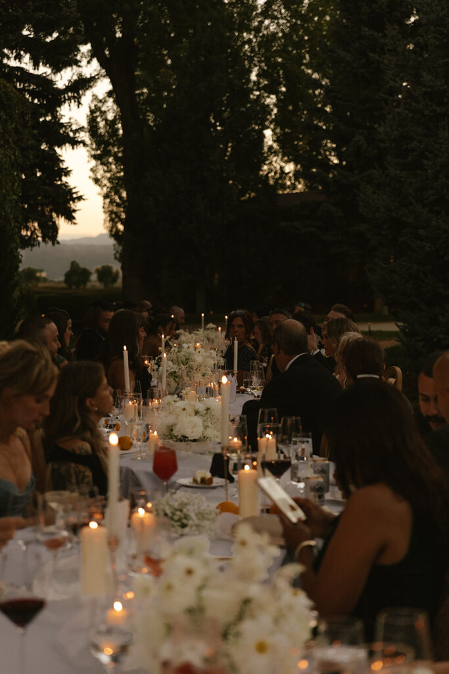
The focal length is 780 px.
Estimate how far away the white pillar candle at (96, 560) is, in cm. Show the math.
Opposite edges: (94, 522), (94, 598)
True size ≈ 22.1 cm
Size in the image = 598 - 522 = 76 px
Distance = focal length × true size / size in the image = 780 × 22.1 / 76 = 226.8 cm
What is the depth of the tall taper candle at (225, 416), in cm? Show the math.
Opposite edges: (225, 375), (225, 448)
True size ≈ 37.0 cm
Size in the image = 448 - 375 = 73 px
Distance = focal length × true size / size in the image = 780 × 37.0 / 73 = 395.3 cm
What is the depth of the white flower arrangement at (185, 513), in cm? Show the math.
Opposite edges: (154, 513), (219, 513)
True size ≈ 26.0 cm
Size in the image = 219 - 154 = 65 px
Distance = focal length × true size / size in the image = 780 × 26.0 / 65 = 312.0 cm
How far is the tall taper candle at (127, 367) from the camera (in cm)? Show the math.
Opposite edges: (125, 345), (127, 394)
True size ≈ 35.4 cm
Size in the image = √((127 - 125)² + (394 - 345)²) = 49 px
Distance = focal length × true size / size in the image = 780 × 35.4 / 49 = 563.5 cm
